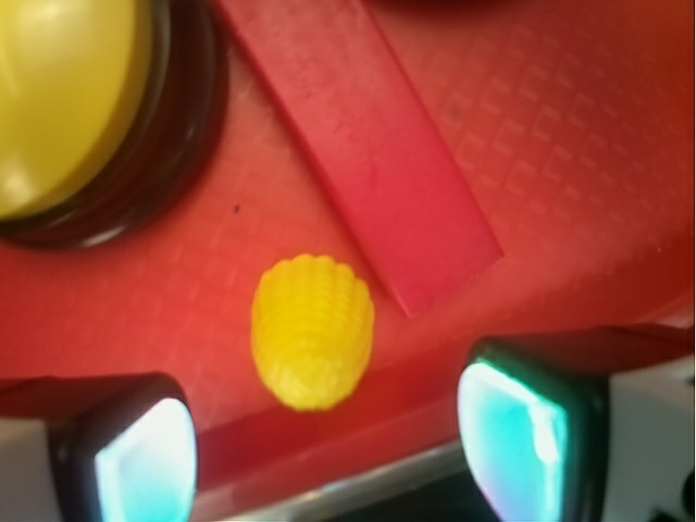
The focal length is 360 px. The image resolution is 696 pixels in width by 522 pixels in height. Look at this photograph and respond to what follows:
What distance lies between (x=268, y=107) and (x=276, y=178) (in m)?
0.019

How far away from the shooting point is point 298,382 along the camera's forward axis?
0.073m

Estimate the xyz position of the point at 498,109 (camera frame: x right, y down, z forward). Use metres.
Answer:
(0.046, -0.043, 0.095)

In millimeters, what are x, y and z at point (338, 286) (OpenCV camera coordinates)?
(2, 5, 85)

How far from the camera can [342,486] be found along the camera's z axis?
0.093m

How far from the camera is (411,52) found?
0.093 metres

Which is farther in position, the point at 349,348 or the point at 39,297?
the point at 39,297

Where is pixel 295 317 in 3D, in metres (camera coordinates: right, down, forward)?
(-0.008, 0.011, 0.078)

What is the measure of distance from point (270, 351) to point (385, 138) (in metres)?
0.054

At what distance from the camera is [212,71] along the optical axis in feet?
0.271

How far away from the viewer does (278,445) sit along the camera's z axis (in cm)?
9.4

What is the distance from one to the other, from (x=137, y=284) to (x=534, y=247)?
113 millimetres

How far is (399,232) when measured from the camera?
0.084 metres

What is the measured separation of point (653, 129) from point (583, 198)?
0.032 meters

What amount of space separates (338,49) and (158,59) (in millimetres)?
38

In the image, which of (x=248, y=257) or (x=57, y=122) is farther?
(x=248, y=257)

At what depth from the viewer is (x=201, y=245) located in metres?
0.098

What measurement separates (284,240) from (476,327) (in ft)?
0.199

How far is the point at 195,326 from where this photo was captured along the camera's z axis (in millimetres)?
100

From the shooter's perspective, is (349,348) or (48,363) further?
(48,363)

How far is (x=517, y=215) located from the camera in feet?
0.326
